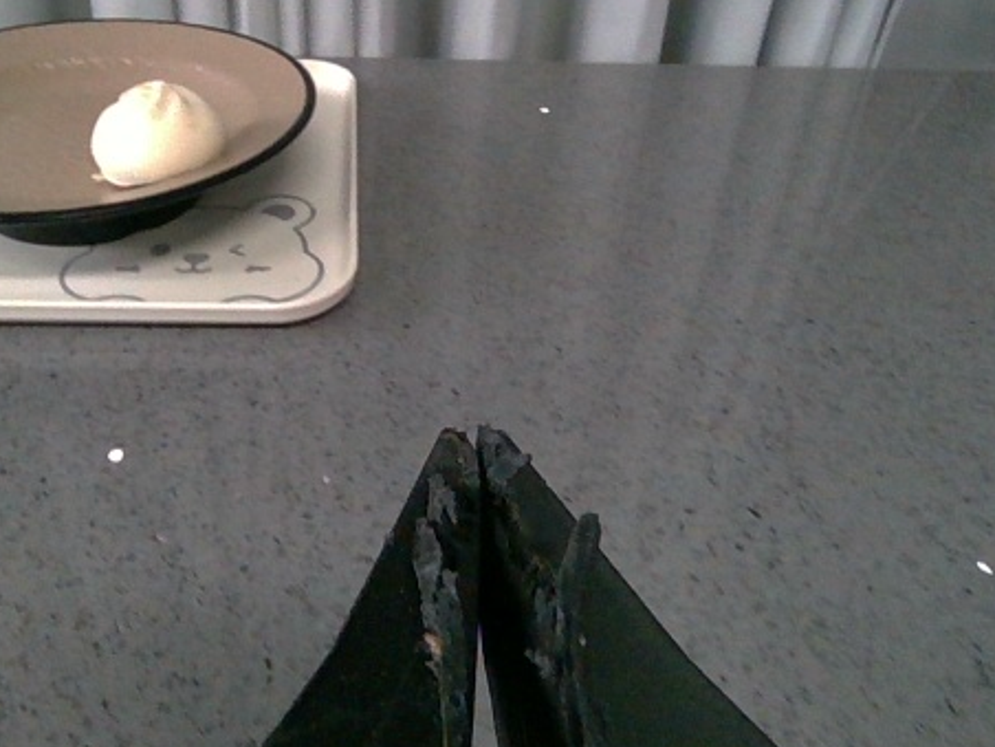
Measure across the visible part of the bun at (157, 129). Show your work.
Actual span ≈ 5.8 cm
Edges: (90, 149), (217, 113)
Span in pixels = sqrt((217 - 90)^2 + (149 - 113)^2) = 132 px
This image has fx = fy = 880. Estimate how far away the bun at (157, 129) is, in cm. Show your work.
Distance from the camera = focal length * actual span / span in pixels = 880 * 5.8 / 132 = 38.7 cm
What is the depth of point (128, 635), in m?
0.239
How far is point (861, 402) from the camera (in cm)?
32.8
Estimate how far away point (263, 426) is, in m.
0.311
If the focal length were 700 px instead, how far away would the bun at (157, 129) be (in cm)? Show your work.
Distance from the camera = focal length * actual span / span in pixels = 700 * 5.8 / 132 = 30.8 cm
